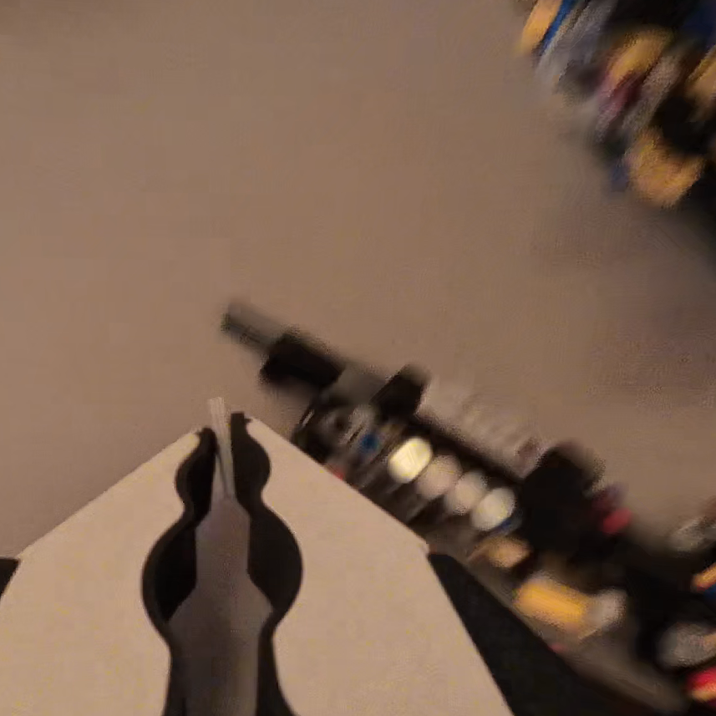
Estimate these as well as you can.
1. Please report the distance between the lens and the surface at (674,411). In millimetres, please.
278 millimetres.
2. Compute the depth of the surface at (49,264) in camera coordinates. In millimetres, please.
179 millimetres.
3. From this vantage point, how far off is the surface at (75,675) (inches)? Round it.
3 inches.
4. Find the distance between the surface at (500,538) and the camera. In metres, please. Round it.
0.18 metres.
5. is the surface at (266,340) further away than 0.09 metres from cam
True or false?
True.
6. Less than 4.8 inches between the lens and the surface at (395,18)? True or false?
False.
